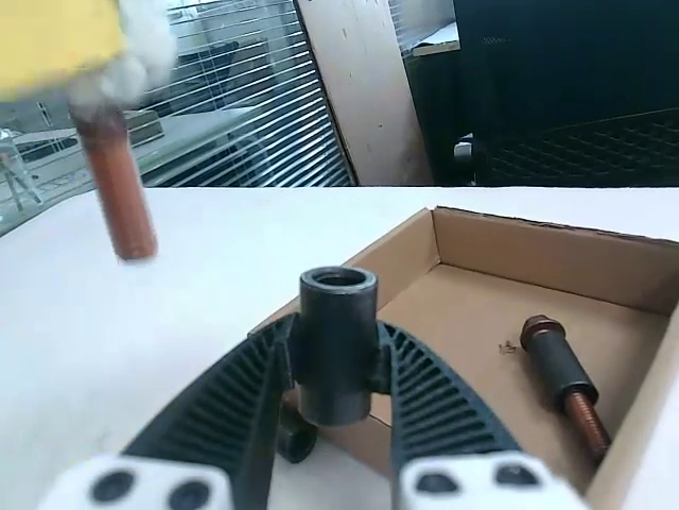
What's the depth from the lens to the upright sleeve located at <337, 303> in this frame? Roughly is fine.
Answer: 11 cm
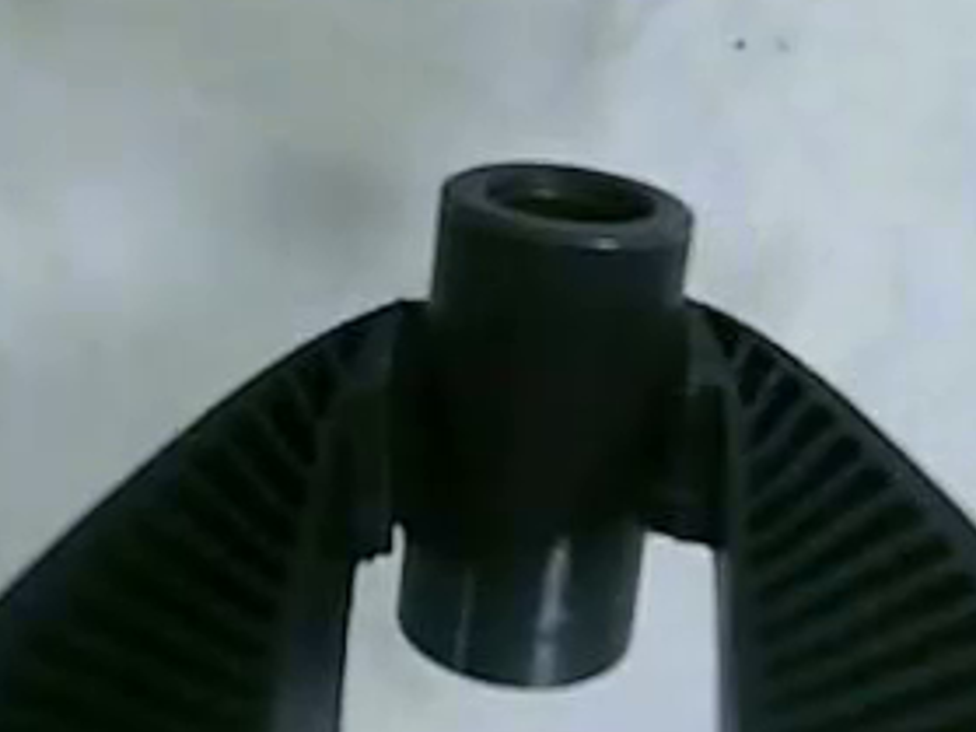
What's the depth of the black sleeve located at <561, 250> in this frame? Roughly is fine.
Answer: 12 cm
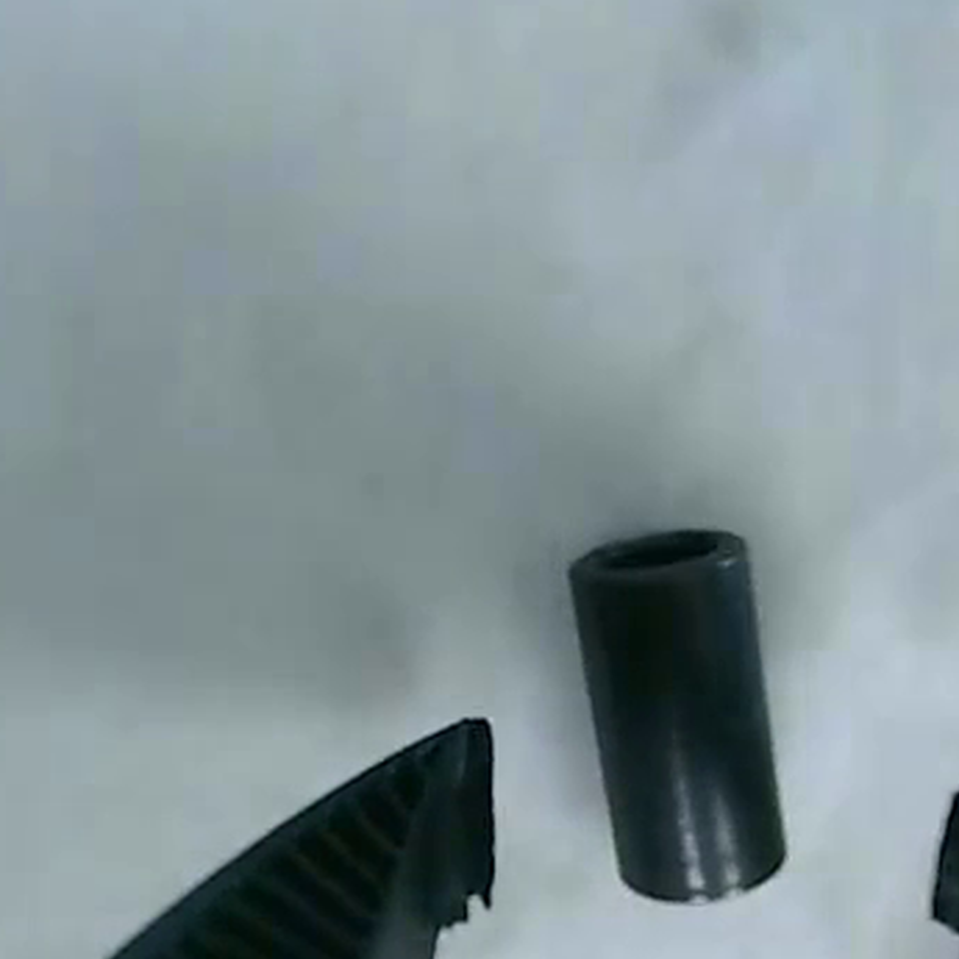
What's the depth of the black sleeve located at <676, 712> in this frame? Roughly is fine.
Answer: 12 cm
